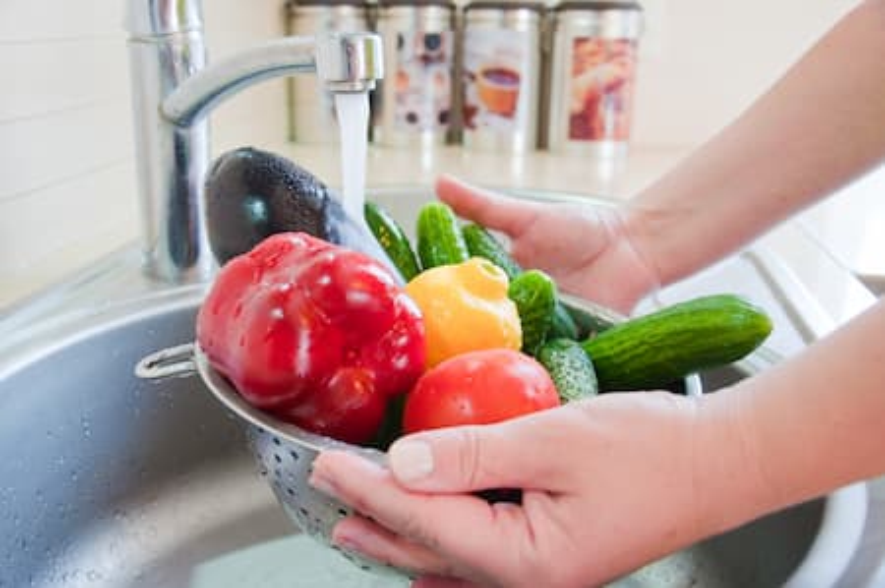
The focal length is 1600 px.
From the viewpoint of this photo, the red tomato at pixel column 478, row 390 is 29.8 inches away.
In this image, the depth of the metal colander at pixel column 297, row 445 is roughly 28.7 inches.
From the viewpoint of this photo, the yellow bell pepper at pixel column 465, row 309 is 32.7 inches away.
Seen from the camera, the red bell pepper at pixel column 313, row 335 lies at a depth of 29.7 inches.
